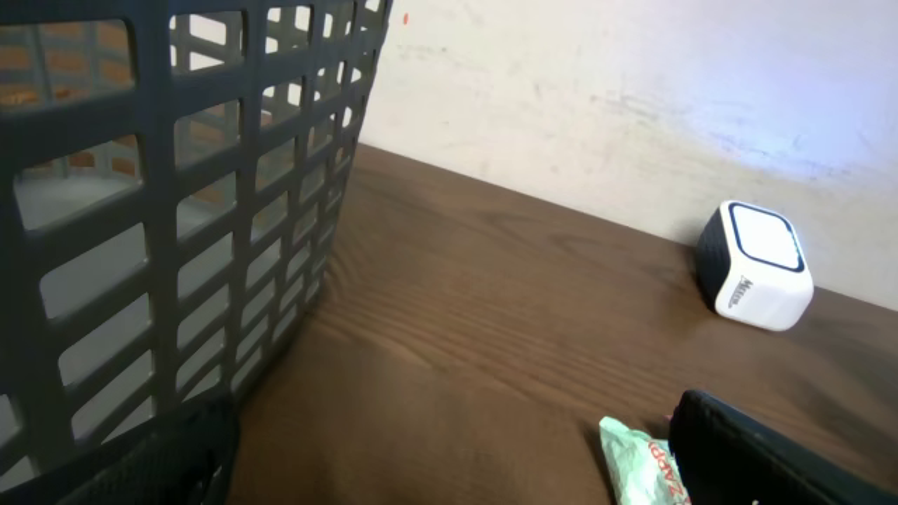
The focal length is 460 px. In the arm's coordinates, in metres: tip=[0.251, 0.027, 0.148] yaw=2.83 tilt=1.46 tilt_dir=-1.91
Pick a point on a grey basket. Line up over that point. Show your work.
Grey basket: pixel (183, 104)
Where the gripper would land: below the image
Offset right in the image ≈ -0.074 m
Offset up in the image ≈ 0.047 m
Image right, in the arm's axes = (cos(yaw), sin(yaw)) = (cos(2.83), sin(2.83)) = (-0.952, 0.307)
Image up, in the arm's axes = (-sin(yaw), cos(yaw)) = (-0.307, -0.952)
Move = offset right × image right + offset up × image up = -0.074 × (-0.952, 0.307) + 0.047 × (-0.307, -0.952) = (0.056, -0.067) m
Goal = tip + move = (0.251, 0.027) + (0.056, -0.067) = (0.307, -0.040) m
Distance to move = √(0.056² + (-0.067)²) = 0.087 m
Lined up before the move (within 0.02 m)? 0.087 ≥ 0.02, so no
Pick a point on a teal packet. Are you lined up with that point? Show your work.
Teal packet: pixel (643, 470)
Where the gripper would land: below the image
Offset right in the image ≈ 0.149 m
Offset up in the image ≈ 0.091 m
Image right, in the arm's axes = (cos(yaw), sin(yaw)) = (cos(2.83), sin(2.83)) = (-0.952, 0.307)
Image up, in the arm's axes = (-sin(yaw), cos(yaw)) = (-0.307, -0.952)
Move = offset right × image right + offset up × image up = 0.149 × (-0.952, 0.307) + 0.091 × (-0.307, -0.952) = (-0.170, -0.041) m
Goal = tip + move = (0.251, 0.027) + (-0.170, -0.041) = (0.081, -0.014) m
Distance to move = √((-0.170)² + (-0.041)²) = 0.175 m
Lined up (within 0.02 m)? 0.175 ≥ 0.02, so no
